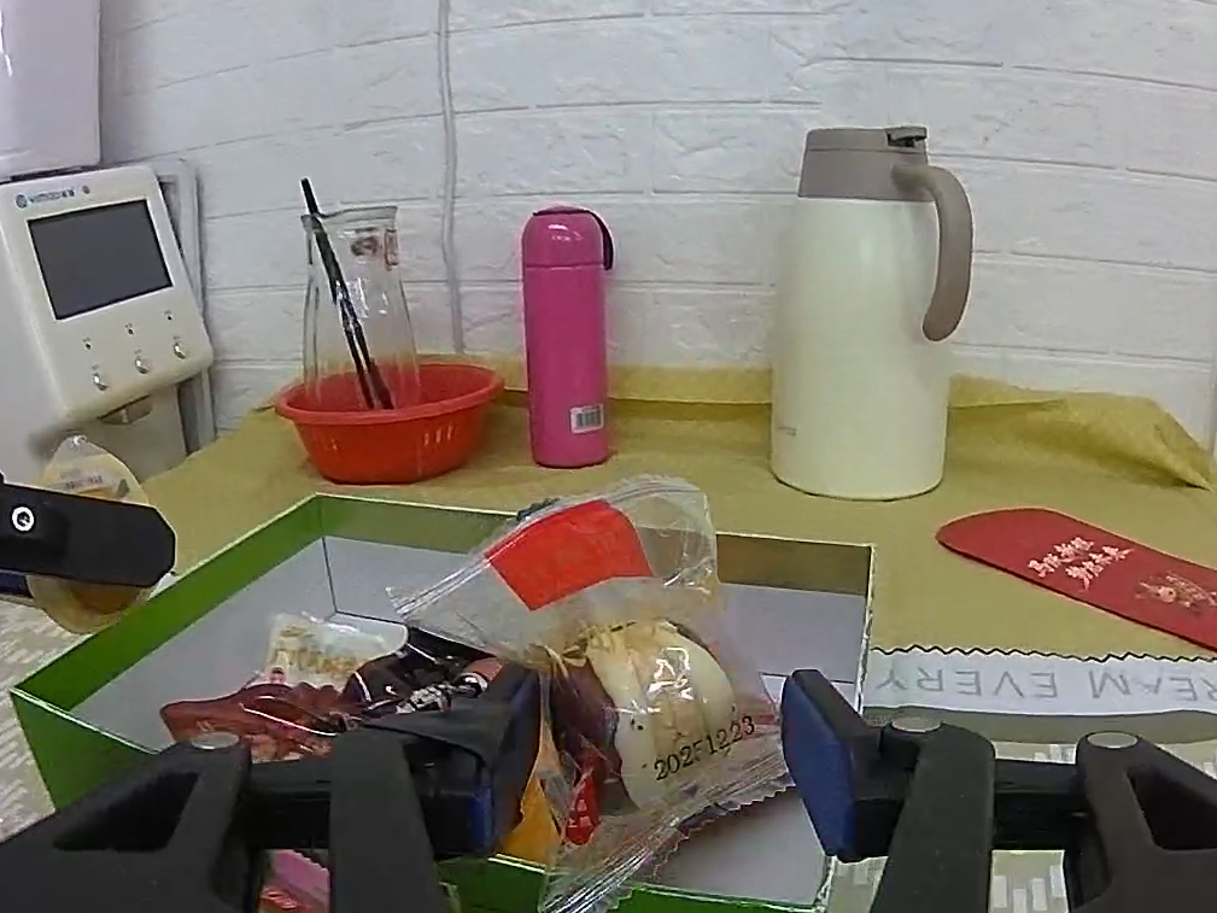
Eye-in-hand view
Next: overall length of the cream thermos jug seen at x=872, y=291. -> 0.261 m
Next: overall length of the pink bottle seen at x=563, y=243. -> 0.200 m
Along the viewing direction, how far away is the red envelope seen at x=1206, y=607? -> 0.431 m
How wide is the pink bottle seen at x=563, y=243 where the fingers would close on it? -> 0.063 m
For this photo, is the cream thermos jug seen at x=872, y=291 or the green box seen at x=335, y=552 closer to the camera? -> the green box
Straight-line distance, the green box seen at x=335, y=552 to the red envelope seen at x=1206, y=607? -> 0.474 m
